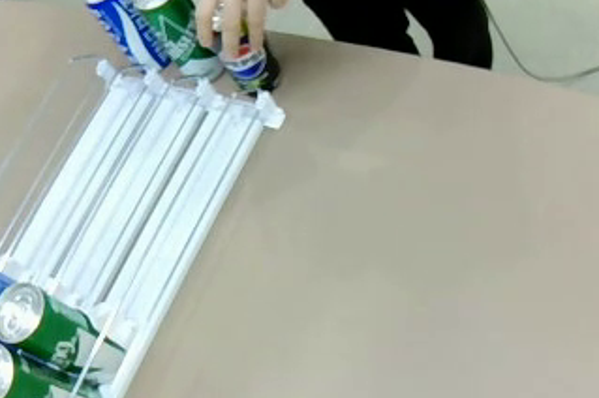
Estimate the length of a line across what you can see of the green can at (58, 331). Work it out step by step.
Actual span: about 4.8 cm
Endpoints: (44, 360), (70, 308)
Apparent span = sqrt((70 - 44)^2 + (360 - 308)^2) = 58 px
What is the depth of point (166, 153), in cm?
70.9
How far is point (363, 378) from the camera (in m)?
0.551
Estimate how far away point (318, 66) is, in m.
0.696
